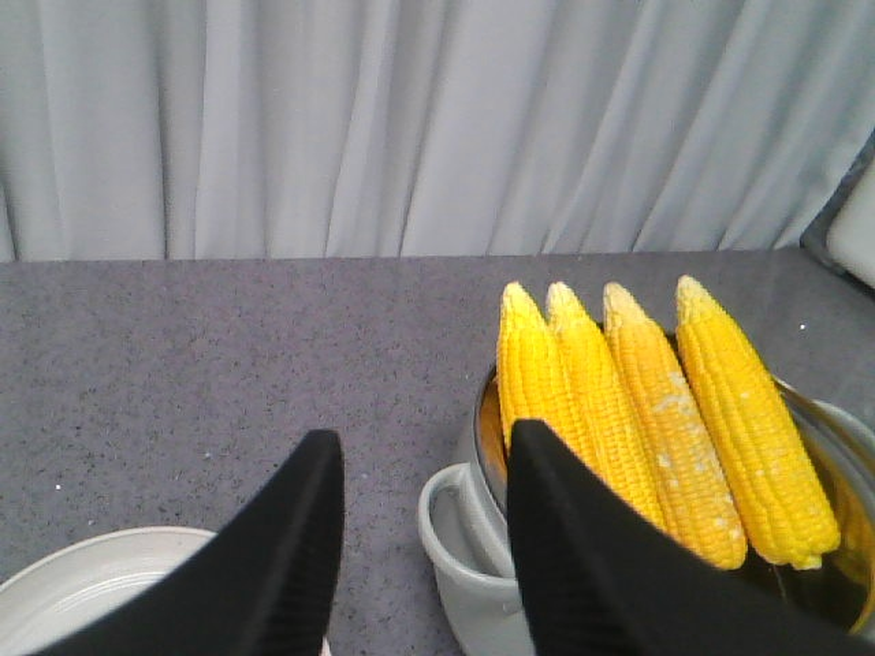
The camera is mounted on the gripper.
Q1. Someone who gets it wrong says the corn cob @ (x=785, y=511) is on which side of the gripper in the camera view, left or right?
A1. left

Q2. If you were moving the white plate @ (x=64, y=591) instead, would you move it left or right, as the camera sees it, to put it dead centre?
A2. right

